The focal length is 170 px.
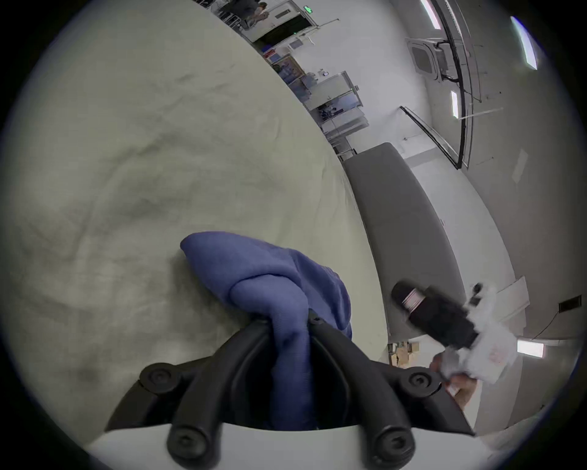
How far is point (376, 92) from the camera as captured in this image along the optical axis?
4.956 m

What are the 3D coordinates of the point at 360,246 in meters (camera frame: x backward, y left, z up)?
(-0.754, -0.306, -0.049)

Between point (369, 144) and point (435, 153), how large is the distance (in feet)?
11.192

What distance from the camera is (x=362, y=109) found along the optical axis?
5.762 m

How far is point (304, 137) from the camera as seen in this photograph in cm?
57.5

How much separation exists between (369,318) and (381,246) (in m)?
0.614

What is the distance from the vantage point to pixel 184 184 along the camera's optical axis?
0.438 ft

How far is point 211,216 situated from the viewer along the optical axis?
0.490 ft

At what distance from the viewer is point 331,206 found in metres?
0.523

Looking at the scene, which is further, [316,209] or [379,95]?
[379,95]

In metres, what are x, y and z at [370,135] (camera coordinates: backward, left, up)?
(-6.812, -3.615, 4.741)

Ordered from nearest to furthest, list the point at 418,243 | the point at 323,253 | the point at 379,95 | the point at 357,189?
the point at 323,253 < the point at 418,243 < the point at 357,189 < the point at 379,95

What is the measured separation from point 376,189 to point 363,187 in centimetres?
11.0

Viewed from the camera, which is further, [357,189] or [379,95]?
[379,95]

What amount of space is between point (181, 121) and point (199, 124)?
0.026 m

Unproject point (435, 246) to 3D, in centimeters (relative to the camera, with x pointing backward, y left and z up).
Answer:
(-80.2, -83.4, -6.0)

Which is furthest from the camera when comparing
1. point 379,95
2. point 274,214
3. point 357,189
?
point 379,95

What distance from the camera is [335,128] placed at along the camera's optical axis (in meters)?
5.776

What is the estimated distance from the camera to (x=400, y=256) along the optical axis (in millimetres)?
915

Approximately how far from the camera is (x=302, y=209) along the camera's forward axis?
0.327 metres

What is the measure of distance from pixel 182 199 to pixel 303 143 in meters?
0.501

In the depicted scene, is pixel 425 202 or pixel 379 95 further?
pixel 379 95

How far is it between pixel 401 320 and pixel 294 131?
1043 mm
